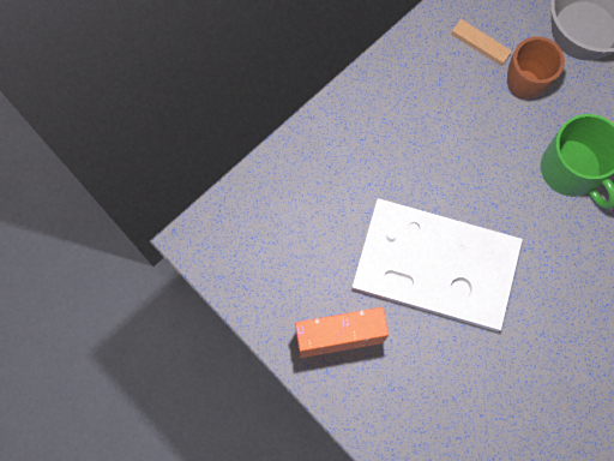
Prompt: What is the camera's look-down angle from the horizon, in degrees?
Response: 75°

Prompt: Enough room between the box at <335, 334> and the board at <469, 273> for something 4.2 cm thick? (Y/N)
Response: N

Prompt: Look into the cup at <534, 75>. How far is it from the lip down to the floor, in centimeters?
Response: 6.9 cm

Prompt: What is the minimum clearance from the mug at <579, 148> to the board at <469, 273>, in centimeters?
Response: 8.2 cm

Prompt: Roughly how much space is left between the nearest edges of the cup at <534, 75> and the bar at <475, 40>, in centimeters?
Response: 1.4 cm

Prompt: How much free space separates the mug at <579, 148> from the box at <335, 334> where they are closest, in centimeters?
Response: 27.5 cm

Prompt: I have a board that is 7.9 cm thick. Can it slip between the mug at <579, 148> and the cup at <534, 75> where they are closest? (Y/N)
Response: N

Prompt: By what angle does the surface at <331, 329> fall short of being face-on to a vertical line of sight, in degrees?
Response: 0°

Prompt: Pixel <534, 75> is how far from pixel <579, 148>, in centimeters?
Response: 11.4 cm

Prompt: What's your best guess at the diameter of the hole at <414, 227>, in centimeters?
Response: 1.5 cm

